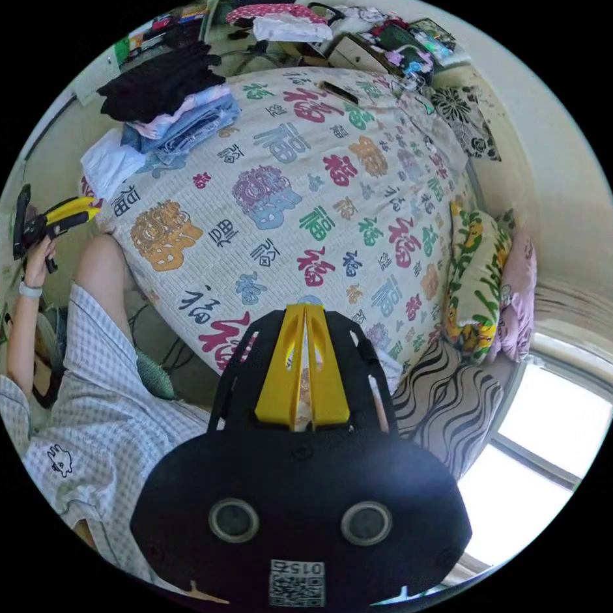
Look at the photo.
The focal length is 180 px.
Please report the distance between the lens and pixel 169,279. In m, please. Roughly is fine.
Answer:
Approx. 0.36m
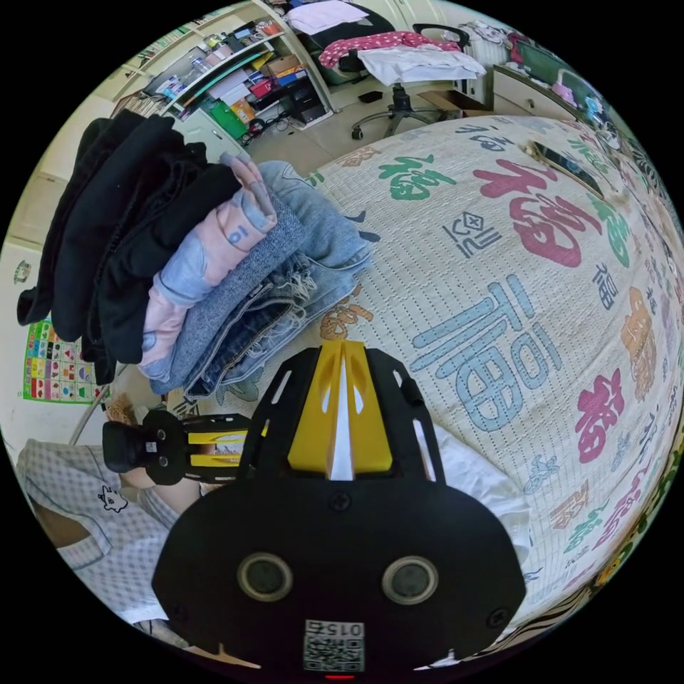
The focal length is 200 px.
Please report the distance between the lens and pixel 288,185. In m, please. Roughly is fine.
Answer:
Approx. 0.17m
